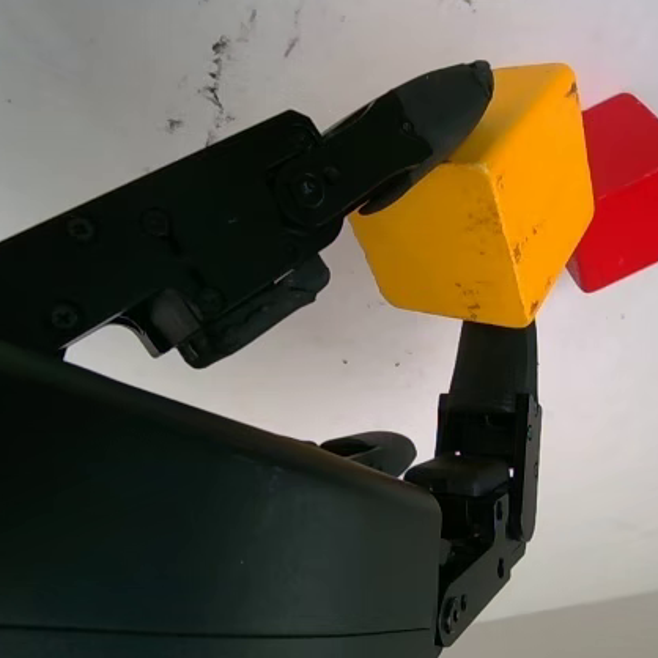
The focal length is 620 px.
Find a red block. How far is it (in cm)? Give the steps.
Pixel: (639, 162)
Edges: (626, 275), (644, 106)
Size in pixels = √((644 - 626)² + (275 - 106)²) = 170 px
Actual size ≈ 6.4 cm
Distance = focal length · actual size / size in pixels = 620 · 6.4 / 170 = 23.3 cm
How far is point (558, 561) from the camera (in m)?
0.625
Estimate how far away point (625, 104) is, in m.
0.235
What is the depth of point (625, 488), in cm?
52.9
